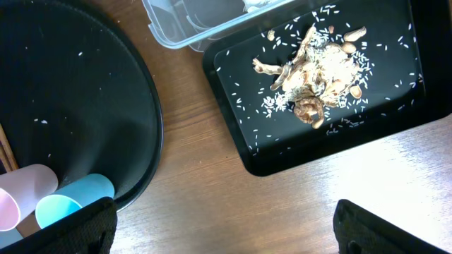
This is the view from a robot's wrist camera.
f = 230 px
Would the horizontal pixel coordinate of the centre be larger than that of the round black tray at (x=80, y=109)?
yes
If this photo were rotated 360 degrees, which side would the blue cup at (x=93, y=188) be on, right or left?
left
